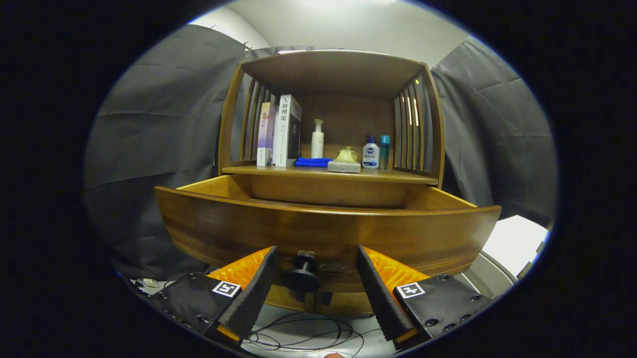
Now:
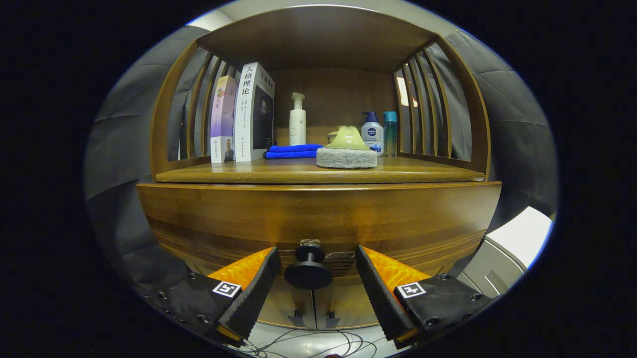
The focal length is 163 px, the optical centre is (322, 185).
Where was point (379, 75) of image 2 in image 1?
[382, 101]
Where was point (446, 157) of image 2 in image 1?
[418, 169]
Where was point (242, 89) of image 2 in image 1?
[281, 116]
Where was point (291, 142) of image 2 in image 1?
[312, 155]
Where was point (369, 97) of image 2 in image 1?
[372, 121]
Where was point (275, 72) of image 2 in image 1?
[302, 98]
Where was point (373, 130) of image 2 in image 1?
[371, 149]
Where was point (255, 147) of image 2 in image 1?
[288, 157]
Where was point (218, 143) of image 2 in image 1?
[263, 152]
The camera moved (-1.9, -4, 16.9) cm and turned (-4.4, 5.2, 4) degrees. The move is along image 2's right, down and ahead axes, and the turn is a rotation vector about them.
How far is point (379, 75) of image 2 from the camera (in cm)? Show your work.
In image 1: (382, 101)
Lens distortion: too large to triangulate
Depth by eye ≈ 42.3 cm
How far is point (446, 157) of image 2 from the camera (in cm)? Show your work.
In image 1: (418, 169)
Lens distortion: too large to triangulate
Depth by eye ≈ 26.0 cm
